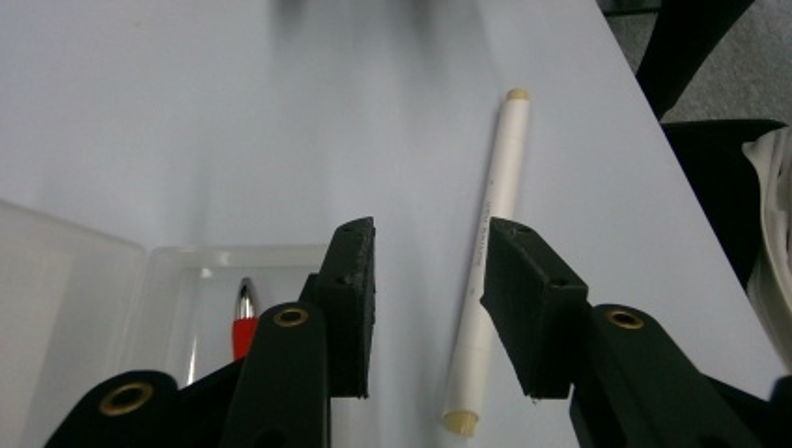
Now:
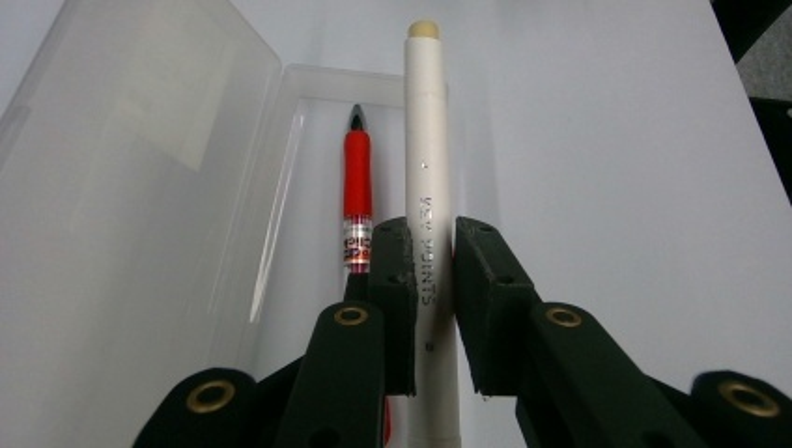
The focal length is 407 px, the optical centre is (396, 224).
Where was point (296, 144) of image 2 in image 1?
[182, 330]
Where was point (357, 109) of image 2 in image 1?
[247, 282]
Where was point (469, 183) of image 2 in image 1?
[389, 350]
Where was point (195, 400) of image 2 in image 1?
on the gripper
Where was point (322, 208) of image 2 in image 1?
hidden
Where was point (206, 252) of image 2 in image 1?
out of view
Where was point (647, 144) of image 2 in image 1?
[589, 265]
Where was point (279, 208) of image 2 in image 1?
hidden
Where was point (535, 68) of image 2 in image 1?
[453, 187]
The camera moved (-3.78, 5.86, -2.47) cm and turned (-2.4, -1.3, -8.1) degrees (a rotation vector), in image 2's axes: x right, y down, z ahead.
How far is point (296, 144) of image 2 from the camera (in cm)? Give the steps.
Same point in image 1: (182, 330)
Lens distortion: small
Corrected for the turn = (182, 330) rotated by (2.4, 1.3, 8.1) degrees = (184, 281)
Parallax in y = 281 - 144 = 137 px
Pixels from centre = 281 - 224 = 57 px
Depth = (focal length × move down - pixels from centre × move ahead) / parallax = (407 × 5.86 - 57 × (-2.47)) / 137 = (2385.02 - (-140.79)) / 137 = 2525.81 / 137 = 18.4 cm
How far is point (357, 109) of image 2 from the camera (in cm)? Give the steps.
Same point in image 1: (247, 282)
Lens distortion: small
Corrected for the turn = (247, 282) rotated by (2.4, 1.3, 8.1) degrees = (253, 244)
Parallax in y = 244 - 109 = 135 px
Pixels from centre = 244 - 224 = 20 px
Depth = (focal length × move down - pixels from centre × move ahead) / parallax = (407 × 5.86 - 20 × (-2.47)) / 135 = (2385.02 - (-49.4)) / 135 = 2434.42 / 135 = 18.0 cm
